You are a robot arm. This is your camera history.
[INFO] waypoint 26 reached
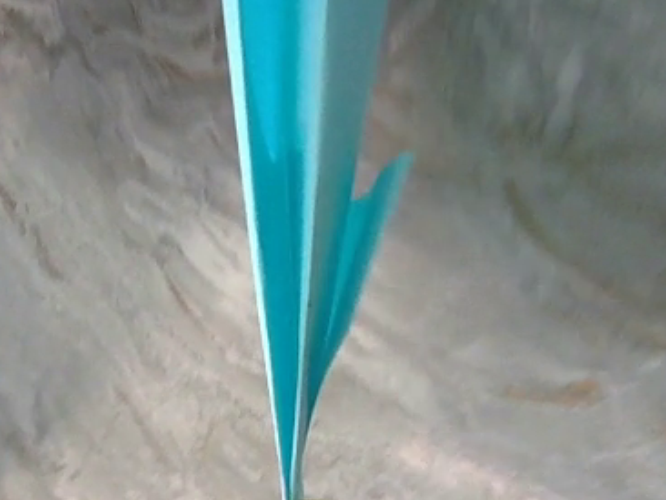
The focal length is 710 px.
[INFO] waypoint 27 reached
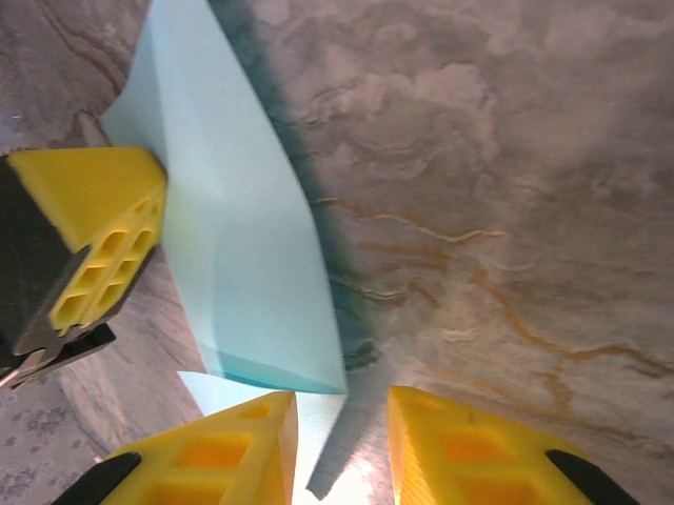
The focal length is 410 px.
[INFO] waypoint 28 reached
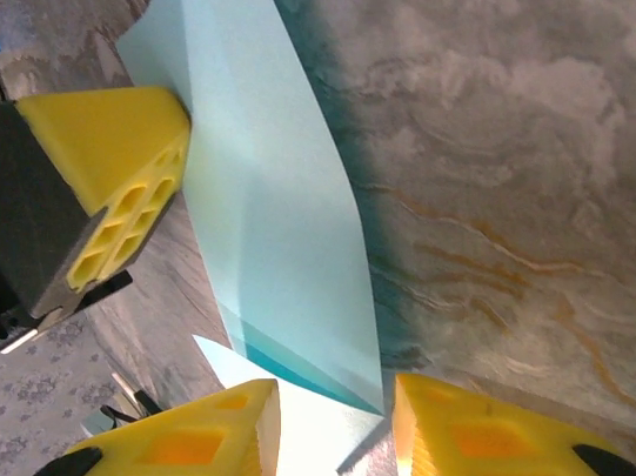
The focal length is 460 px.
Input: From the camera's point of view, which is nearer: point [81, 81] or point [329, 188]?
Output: Point [329, 188].
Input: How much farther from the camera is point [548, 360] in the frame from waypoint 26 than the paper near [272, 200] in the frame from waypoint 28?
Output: 47 millimeters.
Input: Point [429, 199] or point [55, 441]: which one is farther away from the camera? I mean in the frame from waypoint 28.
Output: Point [55, 441].
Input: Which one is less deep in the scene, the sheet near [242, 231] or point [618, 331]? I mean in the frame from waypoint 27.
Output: Point [618, 331].
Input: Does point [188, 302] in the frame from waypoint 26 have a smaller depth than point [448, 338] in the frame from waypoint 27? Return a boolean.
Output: False
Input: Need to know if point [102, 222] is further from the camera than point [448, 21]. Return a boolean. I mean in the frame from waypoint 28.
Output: True
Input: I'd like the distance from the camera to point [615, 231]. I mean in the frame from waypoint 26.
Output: About 156 millimeters.
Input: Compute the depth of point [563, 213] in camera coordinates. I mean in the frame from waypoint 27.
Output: About 64 millimeters.
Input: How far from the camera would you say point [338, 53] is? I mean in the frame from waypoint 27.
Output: About 80 millimeters.
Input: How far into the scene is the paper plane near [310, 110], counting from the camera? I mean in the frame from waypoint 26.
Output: About 88 millimeters.
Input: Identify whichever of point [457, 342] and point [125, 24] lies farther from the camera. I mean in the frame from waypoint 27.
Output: Point [125, 24].
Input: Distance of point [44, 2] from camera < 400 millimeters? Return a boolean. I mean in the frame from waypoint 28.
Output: True
